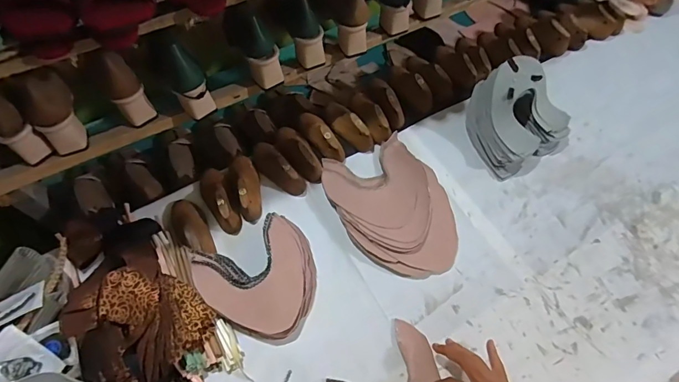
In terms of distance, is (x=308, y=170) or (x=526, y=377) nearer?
(x=526, y=377)

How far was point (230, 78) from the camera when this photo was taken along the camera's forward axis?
1.150 m

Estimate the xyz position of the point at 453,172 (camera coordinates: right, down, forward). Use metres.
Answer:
(0.218, -0.035, 0.780)

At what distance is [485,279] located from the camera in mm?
680

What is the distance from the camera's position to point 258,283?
64.0 centimetres

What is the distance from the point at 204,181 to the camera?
75.9cm

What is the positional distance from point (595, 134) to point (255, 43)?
68.4 cm

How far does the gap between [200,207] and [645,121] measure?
883 millimetres

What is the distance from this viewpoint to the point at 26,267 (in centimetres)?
62.0

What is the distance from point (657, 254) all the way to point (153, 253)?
2.770 ft

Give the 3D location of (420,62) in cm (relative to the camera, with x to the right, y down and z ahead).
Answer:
(17.3, -27.3, 87.0)

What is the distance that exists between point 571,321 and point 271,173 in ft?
1.846

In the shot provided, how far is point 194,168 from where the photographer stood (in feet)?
2.844

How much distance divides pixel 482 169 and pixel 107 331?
68.1 cm

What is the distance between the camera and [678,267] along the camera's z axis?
0.679 metres

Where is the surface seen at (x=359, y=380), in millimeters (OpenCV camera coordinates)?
(29, 279, 603)

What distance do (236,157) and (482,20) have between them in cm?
85.6

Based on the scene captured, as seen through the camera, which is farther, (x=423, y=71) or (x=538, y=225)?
(x=423, y=71)

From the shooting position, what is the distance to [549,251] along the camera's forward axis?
0.697 meters

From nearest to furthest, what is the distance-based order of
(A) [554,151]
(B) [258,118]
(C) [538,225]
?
1. (C) [538,225]
2. (A) [554,151]
3. (B) [258,118]

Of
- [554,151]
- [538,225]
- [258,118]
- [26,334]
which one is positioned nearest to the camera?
[26,334]

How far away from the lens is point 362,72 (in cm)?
108.0

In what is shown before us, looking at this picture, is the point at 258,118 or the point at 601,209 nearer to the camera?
the point at 601,209
